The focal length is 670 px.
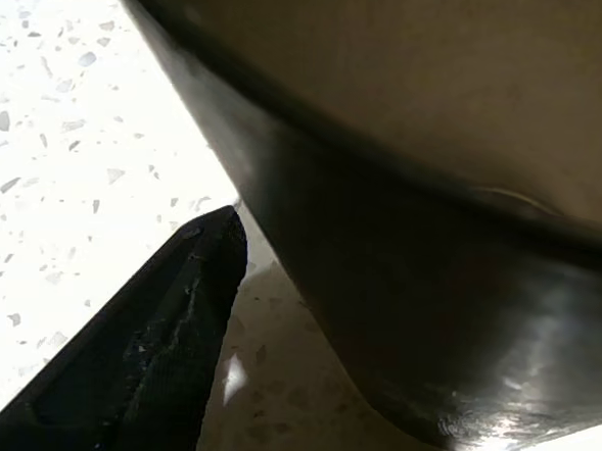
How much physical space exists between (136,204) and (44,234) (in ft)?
0.066

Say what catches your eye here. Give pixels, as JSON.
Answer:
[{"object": "dark cup", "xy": [556, 296]}]

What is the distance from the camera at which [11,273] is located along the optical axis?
0.514 feet

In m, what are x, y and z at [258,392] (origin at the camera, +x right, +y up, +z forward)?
(-0.008, -0.034, 0.137)

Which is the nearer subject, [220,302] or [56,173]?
[220,302]

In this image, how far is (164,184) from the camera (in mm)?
162

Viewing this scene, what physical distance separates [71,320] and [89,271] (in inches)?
0.44

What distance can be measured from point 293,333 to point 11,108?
3.54 inches

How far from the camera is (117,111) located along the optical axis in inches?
6.81

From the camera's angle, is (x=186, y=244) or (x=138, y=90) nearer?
(x=186, y=244)

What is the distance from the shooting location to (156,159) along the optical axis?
0.543ft

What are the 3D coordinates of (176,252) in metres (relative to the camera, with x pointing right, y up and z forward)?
(-0.018, -0.004, 0.103)

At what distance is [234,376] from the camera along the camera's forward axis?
140mm

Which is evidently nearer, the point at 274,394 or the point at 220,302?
the point at 220,302

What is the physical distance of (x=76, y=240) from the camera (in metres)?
0.158

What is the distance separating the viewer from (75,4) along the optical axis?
190mm

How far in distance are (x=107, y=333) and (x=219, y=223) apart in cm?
2.9

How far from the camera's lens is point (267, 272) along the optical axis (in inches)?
5.86
